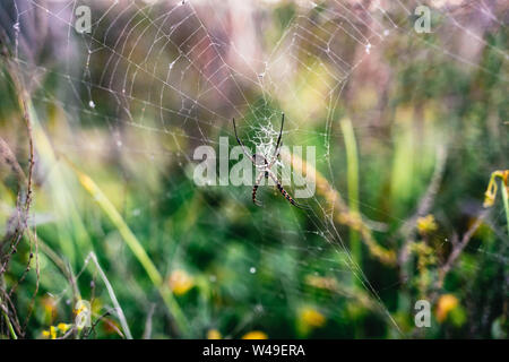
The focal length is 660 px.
Has the spider located at <267, 166> got more than 10 centimeters of space between it and the camera?
[A] Yes
[B] No
A
Tell me which of pixel <429, 206> and pixel <172, 55> sits nearer to the lens.
[A] pixel <429, 206>
[B] pixel <172, 55>
A
Give me the depth of pixel <261, 140>.
[A] 30.5 centimeters
[B] 18.9 centimeters
A
Work out how far pixel <457, 186> is from the camera's viewpoint.
[A] 29.5 centimeters
[B] 19.7 centimeters
A
